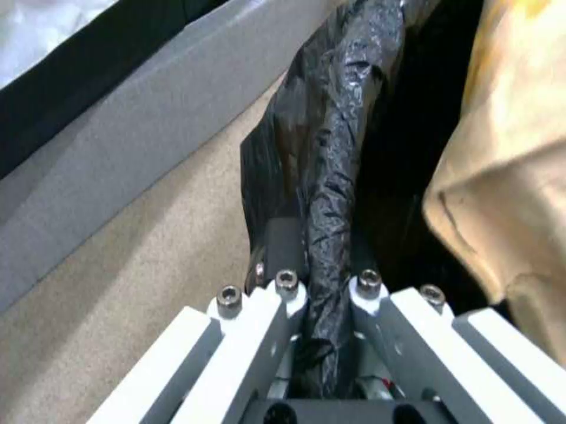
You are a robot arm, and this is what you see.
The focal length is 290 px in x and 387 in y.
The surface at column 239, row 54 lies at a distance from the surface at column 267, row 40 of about 9cm.
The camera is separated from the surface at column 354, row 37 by 12cm.
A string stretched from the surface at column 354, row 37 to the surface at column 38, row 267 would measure 56cm.
